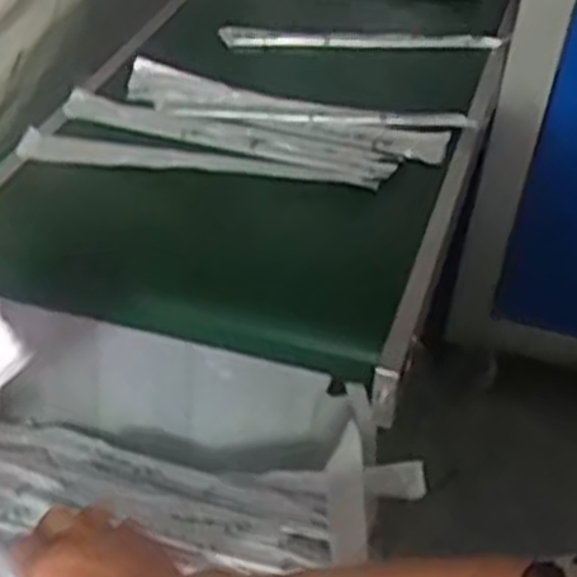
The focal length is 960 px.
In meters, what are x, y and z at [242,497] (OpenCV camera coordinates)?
(-0.034, 0.156, 0.707)

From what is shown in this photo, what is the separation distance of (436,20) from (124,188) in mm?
427

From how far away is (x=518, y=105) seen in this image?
99.2cm

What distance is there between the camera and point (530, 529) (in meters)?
1.01

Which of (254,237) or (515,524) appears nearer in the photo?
(254,237)

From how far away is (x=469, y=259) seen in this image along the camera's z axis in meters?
1.11

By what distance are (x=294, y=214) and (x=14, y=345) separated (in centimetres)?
37.8

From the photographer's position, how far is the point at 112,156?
0.77 m

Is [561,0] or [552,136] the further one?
[552,136]

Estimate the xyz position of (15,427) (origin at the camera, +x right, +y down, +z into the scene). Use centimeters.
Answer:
(-22.2, 11.4, 77.7)

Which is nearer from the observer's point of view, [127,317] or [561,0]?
[127,317]

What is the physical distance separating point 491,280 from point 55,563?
2.418 ft

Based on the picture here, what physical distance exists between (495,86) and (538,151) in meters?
0.12

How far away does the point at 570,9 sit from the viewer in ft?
2.98

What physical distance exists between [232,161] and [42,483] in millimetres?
287

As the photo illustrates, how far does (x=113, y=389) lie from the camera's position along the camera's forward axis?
30.78 inches

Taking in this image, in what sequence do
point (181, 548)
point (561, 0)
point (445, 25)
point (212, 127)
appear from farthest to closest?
point (445, 25) → point (561, 0) → point (212, 127) → point (181, 548)

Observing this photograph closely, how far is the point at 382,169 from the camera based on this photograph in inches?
30.33

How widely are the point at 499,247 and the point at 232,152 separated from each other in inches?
17.09

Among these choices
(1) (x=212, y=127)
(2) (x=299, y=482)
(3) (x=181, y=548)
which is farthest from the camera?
(1) (x=212, y=127)

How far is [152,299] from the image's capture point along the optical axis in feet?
2.19

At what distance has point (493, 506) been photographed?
3.329 ft

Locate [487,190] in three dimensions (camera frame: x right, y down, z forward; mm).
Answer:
(218, -107, 1063)
